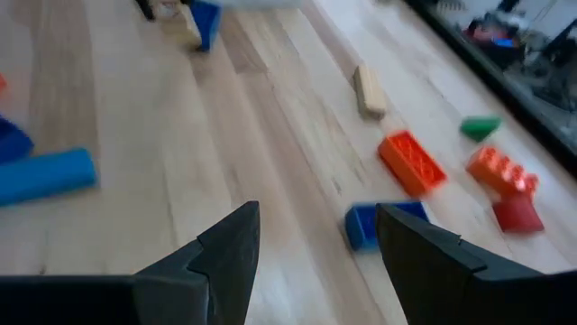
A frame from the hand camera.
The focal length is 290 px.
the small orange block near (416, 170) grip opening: 37 mm
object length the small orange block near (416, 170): 63 mm
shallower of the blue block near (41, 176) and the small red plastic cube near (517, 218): The blue block
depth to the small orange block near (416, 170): 268 mm
